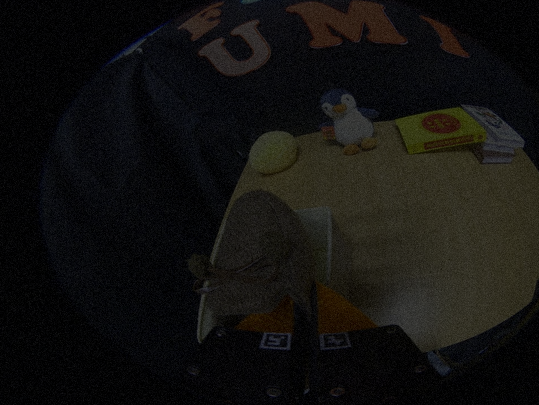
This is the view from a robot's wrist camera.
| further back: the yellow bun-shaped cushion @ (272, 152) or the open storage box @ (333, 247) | yellow bun-shaped cushion |
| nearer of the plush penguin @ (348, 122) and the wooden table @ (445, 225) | wooden table |
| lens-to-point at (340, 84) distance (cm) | 51.0 |
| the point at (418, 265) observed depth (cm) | 23.8 |
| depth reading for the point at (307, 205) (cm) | 46.3 |
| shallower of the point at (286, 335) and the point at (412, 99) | point at (286, 335) |
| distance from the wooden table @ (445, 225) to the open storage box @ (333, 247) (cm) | 28.0 |
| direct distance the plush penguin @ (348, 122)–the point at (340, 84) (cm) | 25.6 |
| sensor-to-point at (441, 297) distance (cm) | 17.2 |
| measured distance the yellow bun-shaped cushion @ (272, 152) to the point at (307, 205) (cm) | 21.9 |
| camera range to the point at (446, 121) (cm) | 28.7 |
